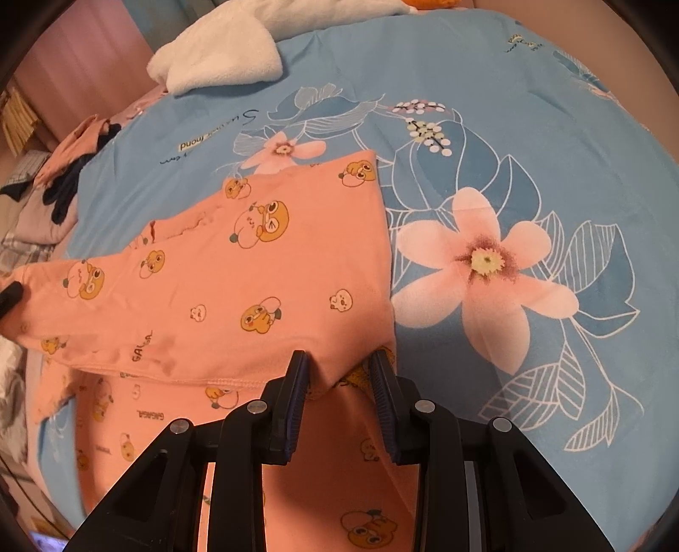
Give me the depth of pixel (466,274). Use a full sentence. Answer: The distance from the camera to pixel (466,274) is 12.5 centimeters.
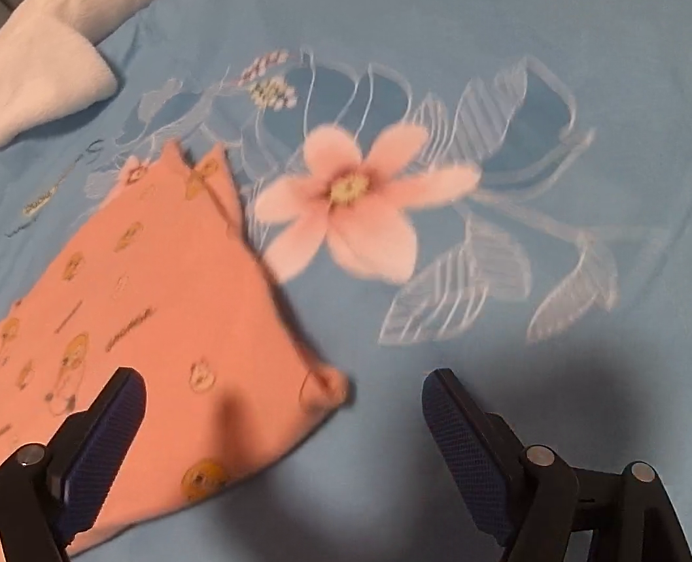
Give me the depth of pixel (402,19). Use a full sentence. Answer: The distance from the camera to pixel (402,19) is 25.6 centimeters.
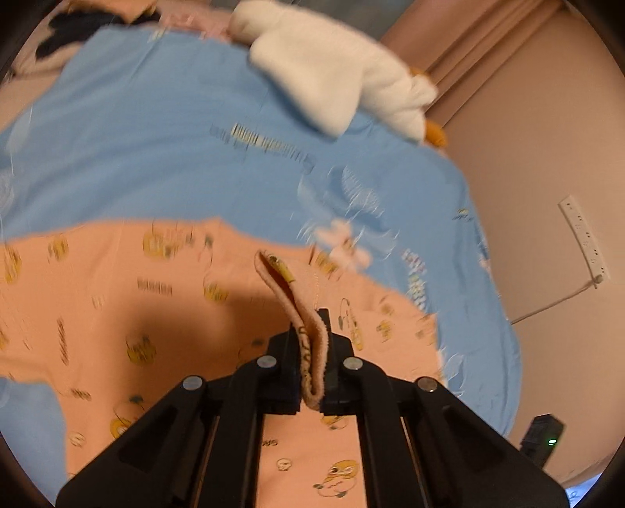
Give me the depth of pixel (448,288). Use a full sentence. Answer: The distance from the camera to pixel (448,288) is 40.2 centimeters.
